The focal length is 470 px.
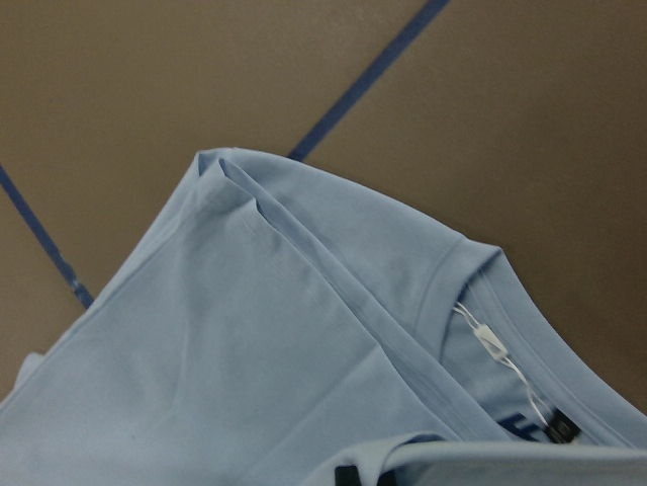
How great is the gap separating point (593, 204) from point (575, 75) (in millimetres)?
69

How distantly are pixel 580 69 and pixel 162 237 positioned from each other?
10.71 inches

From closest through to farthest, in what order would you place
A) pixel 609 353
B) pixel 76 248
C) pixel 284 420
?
pixel 609 353 < pixel 284 420 < pixel 76 248

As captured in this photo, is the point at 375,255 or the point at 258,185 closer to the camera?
the point at 375,255

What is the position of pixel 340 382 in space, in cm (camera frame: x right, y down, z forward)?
(0.9, 8.3, 27.4)

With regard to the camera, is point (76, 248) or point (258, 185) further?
point (76, 248)

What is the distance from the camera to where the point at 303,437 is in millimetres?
278

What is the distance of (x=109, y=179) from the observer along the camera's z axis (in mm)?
340

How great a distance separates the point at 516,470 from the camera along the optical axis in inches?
7.35

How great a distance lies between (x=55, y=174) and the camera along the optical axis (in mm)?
357

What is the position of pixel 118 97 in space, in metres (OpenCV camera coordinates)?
(-0.151, -0.105, 0.342)

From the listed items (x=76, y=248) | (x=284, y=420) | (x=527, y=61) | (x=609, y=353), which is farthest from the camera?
(x=76, y=248)

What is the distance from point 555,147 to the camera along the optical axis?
0.248 m

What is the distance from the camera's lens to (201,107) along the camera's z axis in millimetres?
316

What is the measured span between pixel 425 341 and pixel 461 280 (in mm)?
39

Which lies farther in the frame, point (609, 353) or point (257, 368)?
point (257, 368)

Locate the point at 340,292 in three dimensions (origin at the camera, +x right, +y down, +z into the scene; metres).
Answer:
(0.009, 0.030, 0.278)

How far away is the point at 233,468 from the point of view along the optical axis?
0.290 m

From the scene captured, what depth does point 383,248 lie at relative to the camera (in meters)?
0.272

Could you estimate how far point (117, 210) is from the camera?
335mm

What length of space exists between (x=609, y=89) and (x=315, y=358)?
0.217 metres

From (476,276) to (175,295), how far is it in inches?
7.59

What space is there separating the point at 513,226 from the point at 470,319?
55 millimetres
